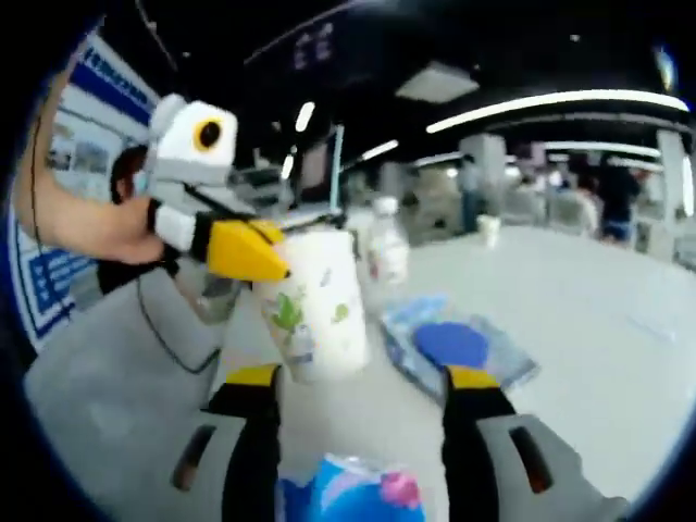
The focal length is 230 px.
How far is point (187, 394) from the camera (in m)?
0.195
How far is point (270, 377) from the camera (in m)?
0.086
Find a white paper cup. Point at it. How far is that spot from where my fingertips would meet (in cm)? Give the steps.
Where the fingertips would meet: at (377, 359), depth ≈ 12.8 cm
White paper cup: at (312, 312), depth ≈ 12.4 cm
Forward = object depth − fingertip depth = 12.4 − 12.8 = -0.4 cm
Right of the fingertips ≈ -3.7 cm
Down from the fingertips ≈ -2.9 cm
Total distance = √(forward² + right² + down²) = √((-0.4)² + (-3.7)² + (-2.9)²) = 4.7 cm
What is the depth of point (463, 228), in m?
3.462
